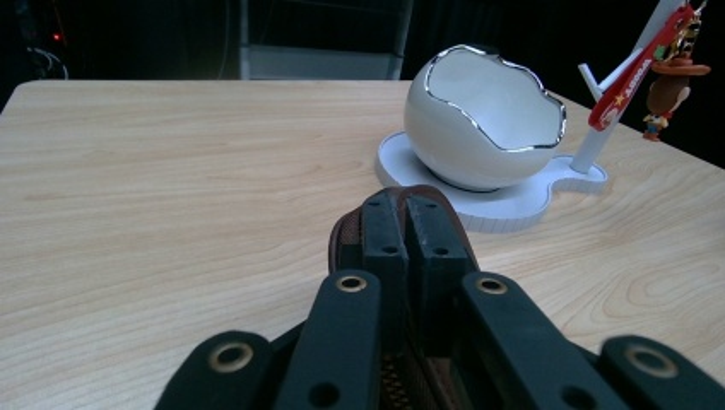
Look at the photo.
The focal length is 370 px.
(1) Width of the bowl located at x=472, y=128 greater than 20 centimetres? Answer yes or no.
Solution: No.
